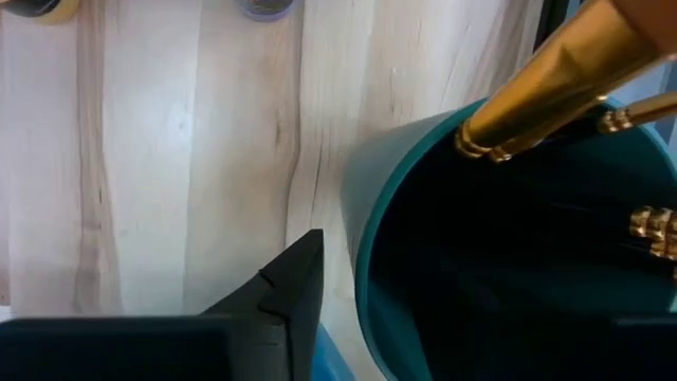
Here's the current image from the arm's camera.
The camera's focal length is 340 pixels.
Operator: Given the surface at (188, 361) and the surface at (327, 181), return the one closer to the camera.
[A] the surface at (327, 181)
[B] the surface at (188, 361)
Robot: [B]
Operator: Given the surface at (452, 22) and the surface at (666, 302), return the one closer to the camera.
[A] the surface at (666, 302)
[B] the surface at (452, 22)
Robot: [A]
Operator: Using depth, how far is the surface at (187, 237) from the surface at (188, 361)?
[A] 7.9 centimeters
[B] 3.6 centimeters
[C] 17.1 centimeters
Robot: [C]
